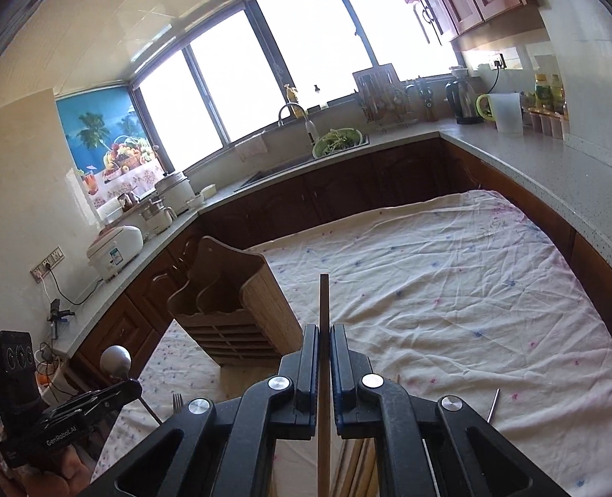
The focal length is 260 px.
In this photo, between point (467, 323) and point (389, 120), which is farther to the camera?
point (389, 120)

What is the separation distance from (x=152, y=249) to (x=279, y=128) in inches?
45.14

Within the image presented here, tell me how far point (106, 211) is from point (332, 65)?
1.887 m

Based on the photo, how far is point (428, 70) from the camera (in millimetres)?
1367

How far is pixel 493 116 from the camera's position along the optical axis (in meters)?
0.667

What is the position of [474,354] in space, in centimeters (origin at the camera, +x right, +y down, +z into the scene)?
(18.5, 11.5, 22.4)

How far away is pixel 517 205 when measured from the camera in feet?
1.546

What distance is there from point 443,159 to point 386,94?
55.2 centimetres

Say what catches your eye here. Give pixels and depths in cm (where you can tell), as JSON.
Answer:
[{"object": "plastic jug", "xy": [507, 110], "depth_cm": 60.3}, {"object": "wooden chopstick", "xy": [324, 304]}, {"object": "grey counter", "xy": [547, 173]}, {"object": "kettle", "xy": [463, 97], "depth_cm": 92.2}, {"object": "holder", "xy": [231, 308]}, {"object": "rice cooker", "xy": [113, 245], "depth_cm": 108.6}]

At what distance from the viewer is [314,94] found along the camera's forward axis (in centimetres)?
160.3

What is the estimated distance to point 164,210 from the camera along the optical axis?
1.486 metres

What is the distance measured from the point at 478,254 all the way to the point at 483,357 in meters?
0.191

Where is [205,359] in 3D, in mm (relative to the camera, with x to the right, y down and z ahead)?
(-177, 189, 396)

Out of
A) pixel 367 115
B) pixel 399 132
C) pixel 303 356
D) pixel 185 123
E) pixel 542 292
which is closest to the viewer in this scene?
pixel 303 356

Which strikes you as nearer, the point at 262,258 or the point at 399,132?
the point at 262,258

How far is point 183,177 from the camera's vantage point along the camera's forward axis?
68.90 inches

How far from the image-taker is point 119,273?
1121mm

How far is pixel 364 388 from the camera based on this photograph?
0.074 meters
